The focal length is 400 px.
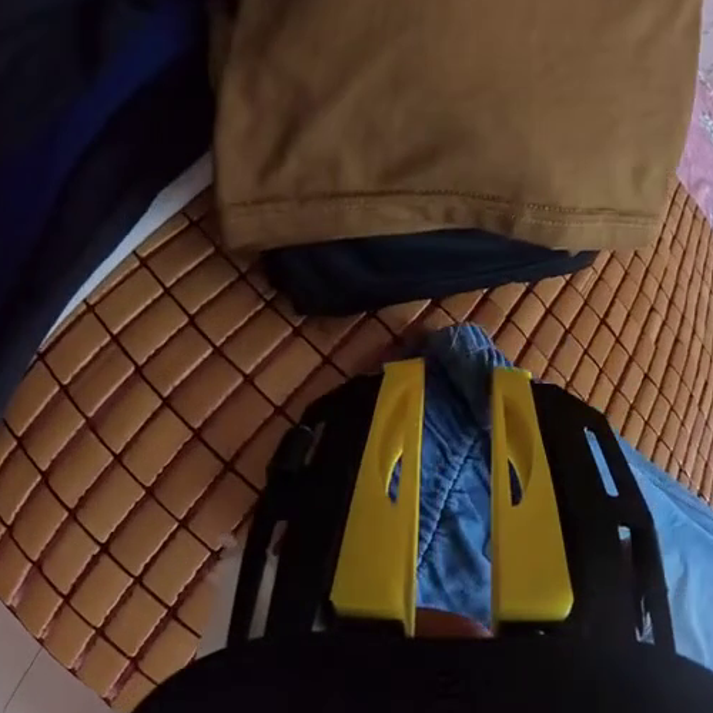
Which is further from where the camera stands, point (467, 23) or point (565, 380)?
point (565, 380)

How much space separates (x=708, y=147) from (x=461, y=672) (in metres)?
1.143

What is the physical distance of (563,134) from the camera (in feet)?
0.507

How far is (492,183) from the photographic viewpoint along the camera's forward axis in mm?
167

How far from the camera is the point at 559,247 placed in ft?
0.608

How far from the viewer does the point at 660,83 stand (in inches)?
5.69

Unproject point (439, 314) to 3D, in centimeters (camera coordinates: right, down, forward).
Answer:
(6.0, -3.1, 29.0)

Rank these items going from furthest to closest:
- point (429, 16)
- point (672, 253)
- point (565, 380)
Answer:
point (672, 253), point (565, 380), point (429, 16)

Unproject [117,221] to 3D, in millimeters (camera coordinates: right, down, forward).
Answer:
(-141, -75, 209)

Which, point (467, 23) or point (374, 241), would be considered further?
point (374, 241)

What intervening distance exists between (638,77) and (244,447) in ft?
0.986

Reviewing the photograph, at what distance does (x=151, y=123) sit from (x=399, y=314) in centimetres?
19.6

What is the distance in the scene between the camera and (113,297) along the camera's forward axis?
23.8 cm

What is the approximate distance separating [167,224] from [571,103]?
254 mm

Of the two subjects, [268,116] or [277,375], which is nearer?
[268,116]

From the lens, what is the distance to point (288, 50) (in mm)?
137

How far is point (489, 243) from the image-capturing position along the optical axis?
0.216 m

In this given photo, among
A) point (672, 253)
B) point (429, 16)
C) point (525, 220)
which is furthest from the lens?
point (672, 253)

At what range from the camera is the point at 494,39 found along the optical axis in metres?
0.133

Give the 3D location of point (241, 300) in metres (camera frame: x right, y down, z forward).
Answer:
(-0.075, -0.036, 0.259)

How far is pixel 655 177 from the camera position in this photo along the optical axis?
0.568 feet

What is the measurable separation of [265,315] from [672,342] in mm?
431

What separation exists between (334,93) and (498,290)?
21.7cm
